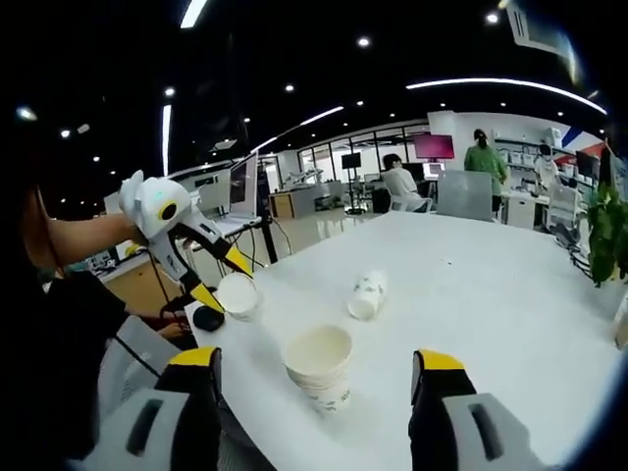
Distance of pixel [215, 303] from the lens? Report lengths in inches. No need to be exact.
It's about 9 inches away.

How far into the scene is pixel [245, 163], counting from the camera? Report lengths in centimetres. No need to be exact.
I'd say 73 centimetres.

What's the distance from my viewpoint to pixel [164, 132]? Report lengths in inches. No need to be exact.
It's 90 inches away.

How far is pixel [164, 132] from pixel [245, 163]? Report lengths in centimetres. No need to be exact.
About 315 centimetres, straight-line.

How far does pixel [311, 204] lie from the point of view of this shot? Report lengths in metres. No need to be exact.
It's roughly 5.11 metres from the lens.

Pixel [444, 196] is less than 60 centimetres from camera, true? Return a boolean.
False

